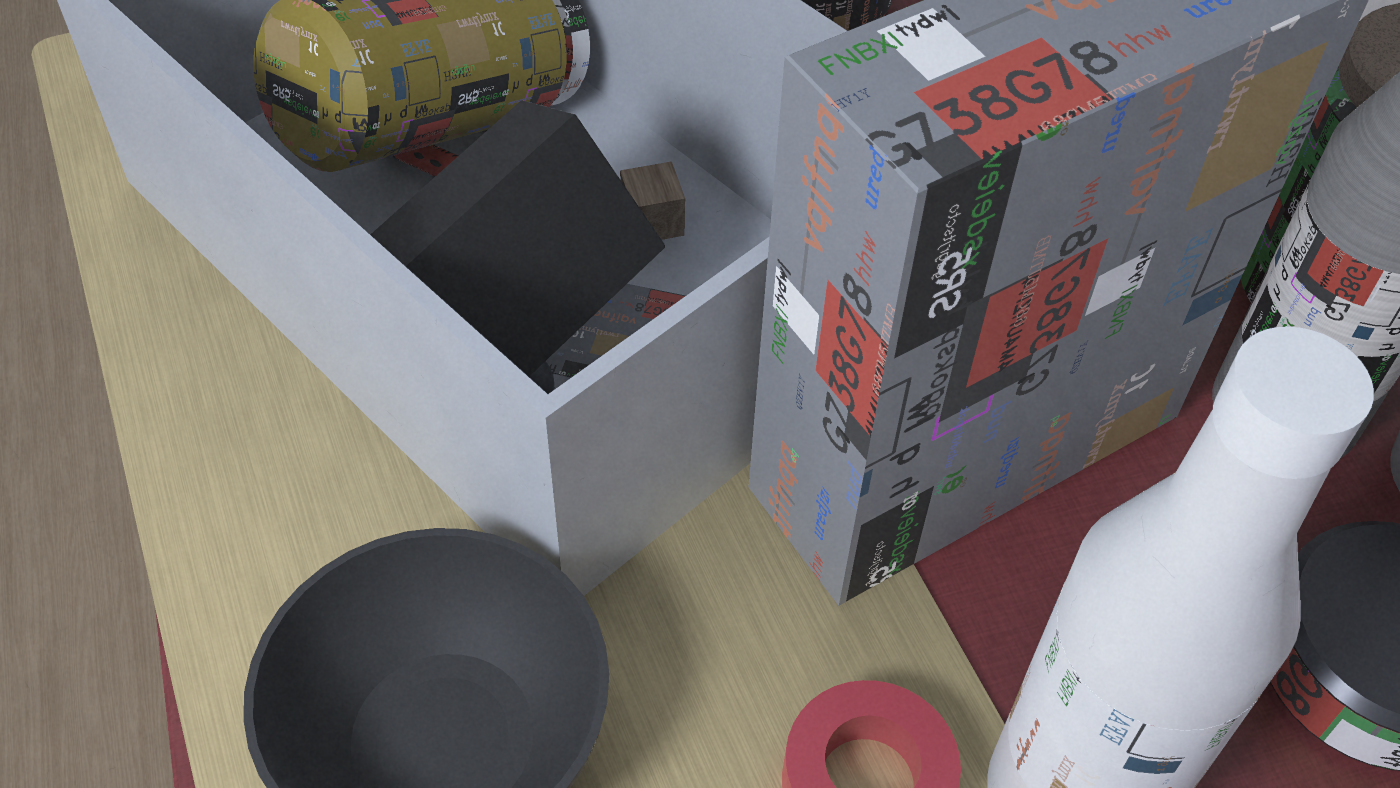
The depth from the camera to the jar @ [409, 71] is 60.2 cm.
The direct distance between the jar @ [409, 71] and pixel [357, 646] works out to 22.8 cm.
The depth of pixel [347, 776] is 50.9 cm.
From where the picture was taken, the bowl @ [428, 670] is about 53.6 cm away.
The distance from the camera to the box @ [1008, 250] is 43.6 cm.
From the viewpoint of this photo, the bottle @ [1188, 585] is 37.5 cm away.
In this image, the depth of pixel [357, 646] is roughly 52.9 cm.
